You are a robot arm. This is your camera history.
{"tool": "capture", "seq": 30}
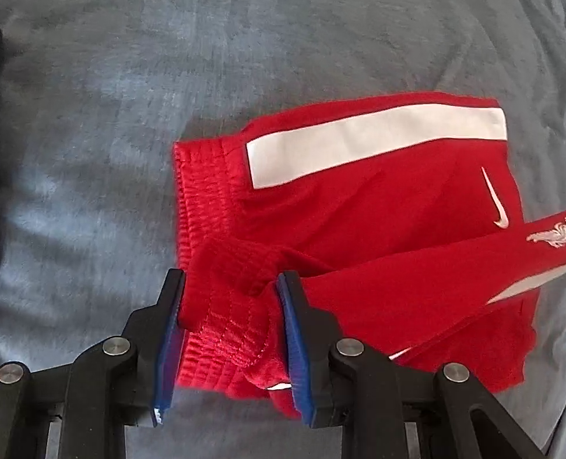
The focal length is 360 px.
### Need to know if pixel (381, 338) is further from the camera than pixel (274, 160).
no

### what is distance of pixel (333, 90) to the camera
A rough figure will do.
About 23 centimetres from the camera.

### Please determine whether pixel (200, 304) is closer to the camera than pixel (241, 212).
yes

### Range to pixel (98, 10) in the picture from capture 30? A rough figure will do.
Maybe 18 centimetres.

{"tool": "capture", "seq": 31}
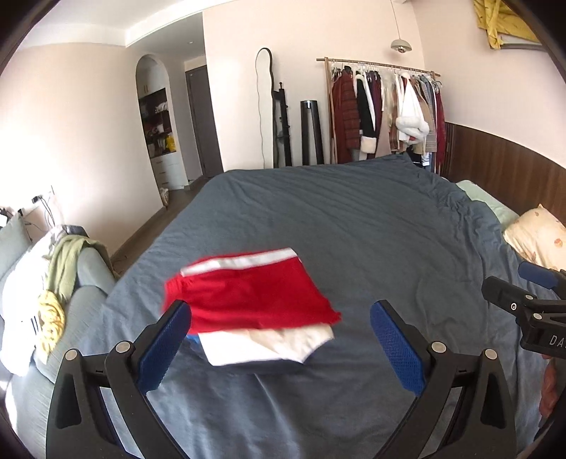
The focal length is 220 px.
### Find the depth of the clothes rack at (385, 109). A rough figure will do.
Somewhere near 123 centimetres.

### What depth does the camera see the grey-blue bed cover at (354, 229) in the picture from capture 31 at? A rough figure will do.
It's about 78 centimetres away.

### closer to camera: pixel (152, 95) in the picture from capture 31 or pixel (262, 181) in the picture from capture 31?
Pixel (262, 181) in the picture from capture 31.

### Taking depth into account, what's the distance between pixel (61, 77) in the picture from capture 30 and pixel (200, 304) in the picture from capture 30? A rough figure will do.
18 centimetres

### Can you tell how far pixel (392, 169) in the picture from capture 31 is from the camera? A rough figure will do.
Around 127 centimetres.

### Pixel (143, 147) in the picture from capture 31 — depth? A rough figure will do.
It's 203 centimetres away.

